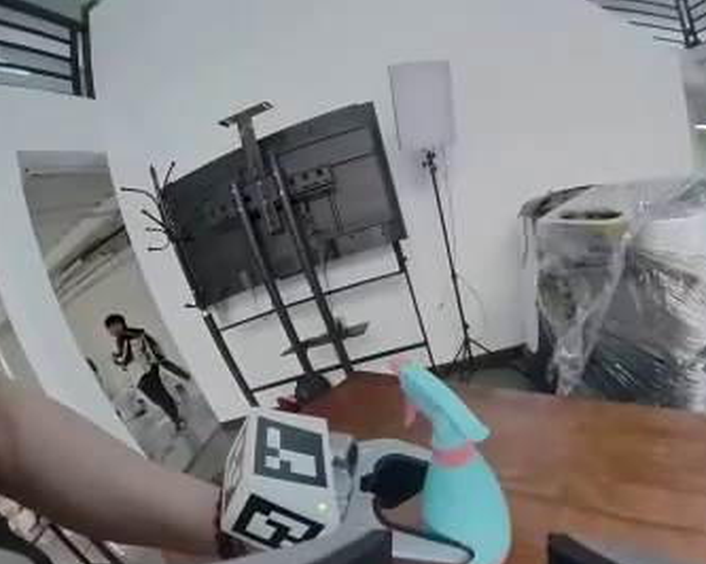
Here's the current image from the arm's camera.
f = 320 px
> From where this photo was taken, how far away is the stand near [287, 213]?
151.6 centimetres
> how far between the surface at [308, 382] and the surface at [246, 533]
162.0 centimetres
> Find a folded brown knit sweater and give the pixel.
can't see any folded brown knit sweater
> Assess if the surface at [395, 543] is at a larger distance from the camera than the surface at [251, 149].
no
